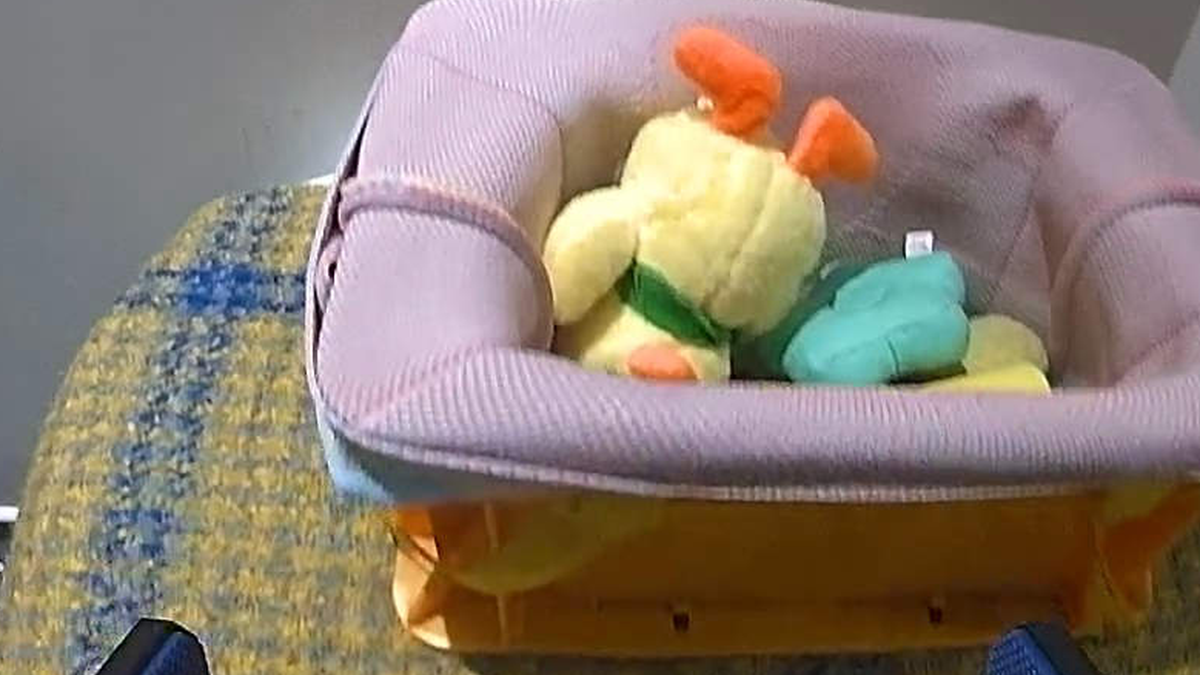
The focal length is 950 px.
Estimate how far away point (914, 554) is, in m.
0.30
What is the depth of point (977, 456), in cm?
21.7
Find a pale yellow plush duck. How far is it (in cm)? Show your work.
Position in the image: (697, 250)
Edges: (620, 177), (802, 290)
Apparent size = sqrt((802 - 620)^2 + (290 - 177)^2) = 214 px
Actual size ≈ 6.9 cm
Depth = focal length * actual size / apparent size = 950 * 6.9 / 214 = 30.6 cm
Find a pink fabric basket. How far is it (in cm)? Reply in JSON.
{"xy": [1055, 165], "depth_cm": 31.6}
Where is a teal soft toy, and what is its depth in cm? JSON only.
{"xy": [894, 319], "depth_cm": 31.1}
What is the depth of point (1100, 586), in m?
0.30
